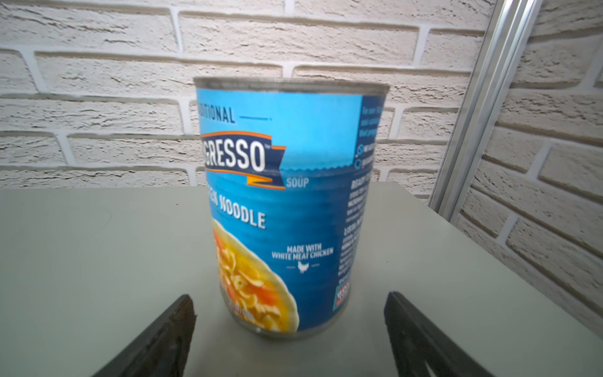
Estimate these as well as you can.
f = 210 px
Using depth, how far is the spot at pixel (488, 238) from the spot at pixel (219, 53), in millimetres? A straight line from the spot at pixel (488, 238) to the spot at pixel (219, 53) would be 455 millimetres long.
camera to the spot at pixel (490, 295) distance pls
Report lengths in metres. Relative to the camera, the spot at pixel (490, 295) sits at a depth of 0.13 metres.
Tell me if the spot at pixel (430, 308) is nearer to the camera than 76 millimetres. no
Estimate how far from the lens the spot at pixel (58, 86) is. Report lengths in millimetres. The range from the camera to the spot at pixel (58, 86) is 272 millimetres.
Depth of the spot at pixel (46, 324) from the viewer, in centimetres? The camera is separated from the spot at pixel (46, 324) by 11 centimetres.
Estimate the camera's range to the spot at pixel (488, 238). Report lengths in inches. The depth of the spot at pixel (488, 238) is 12 inches.
